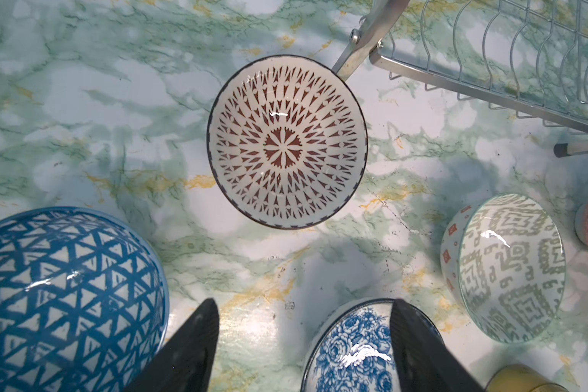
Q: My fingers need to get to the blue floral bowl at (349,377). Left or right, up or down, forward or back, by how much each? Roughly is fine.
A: The TCP reaches the blue floral bowl at (349,377) after a tool-frame translation of 0.04 meters right, 0.17 meters down and 0.06 meters forward.
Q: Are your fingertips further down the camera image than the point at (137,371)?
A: No.
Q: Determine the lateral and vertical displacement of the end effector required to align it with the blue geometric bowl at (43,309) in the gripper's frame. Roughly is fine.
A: The sideways and vertical offset from the gripper's axis to the blue geometric bowl at (43,309) is 0.17 meters left and 0.07 meters down.
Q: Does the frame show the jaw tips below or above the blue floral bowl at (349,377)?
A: In the frame, the jaw tips are above the blue floral bowl at (349,377).
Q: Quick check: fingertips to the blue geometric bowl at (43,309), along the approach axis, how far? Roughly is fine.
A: To be level with the blue geometric bowl at (43,309), the gripper must still advance 0.05 meters.
